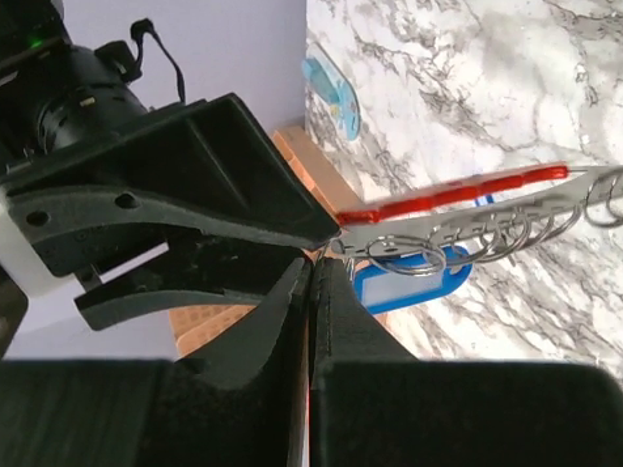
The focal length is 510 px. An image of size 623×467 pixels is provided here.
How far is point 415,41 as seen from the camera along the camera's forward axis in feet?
1.570

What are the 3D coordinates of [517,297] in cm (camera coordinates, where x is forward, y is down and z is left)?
(43.1, 5.5, -17.6)

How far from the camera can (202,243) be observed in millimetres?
250

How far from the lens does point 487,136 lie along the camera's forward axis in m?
0.417

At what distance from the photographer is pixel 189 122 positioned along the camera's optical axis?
0.214 metres

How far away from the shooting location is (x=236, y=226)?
0.197m

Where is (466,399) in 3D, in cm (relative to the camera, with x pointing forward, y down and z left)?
(3.2, 1.0, -1.0)

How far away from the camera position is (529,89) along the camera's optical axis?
0.361 meters

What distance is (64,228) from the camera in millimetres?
204

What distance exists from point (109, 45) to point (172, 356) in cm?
69.7

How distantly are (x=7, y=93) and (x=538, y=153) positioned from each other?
342mm

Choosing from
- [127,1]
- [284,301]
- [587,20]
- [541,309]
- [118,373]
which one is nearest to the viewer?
[118,373]

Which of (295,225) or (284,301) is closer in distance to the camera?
(284,301)

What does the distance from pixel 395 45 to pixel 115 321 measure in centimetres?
39.4

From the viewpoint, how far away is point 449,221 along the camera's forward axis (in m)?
0.163

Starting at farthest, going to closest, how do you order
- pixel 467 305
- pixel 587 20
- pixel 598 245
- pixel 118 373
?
pixel 467 305 → pixel 598 245 → pixel 587 20 → pixel 118 373

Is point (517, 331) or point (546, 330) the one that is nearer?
point (546, 330)

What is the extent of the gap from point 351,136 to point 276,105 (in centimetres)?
21.7

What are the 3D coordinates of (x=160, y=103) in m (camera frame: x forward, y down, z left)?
(0.760, -0.191, 0.222)

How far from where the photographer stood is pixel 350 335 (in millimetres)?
89

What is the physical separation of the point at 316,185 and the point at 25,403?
698mm

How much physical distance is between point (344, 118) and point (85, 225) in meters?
0.501
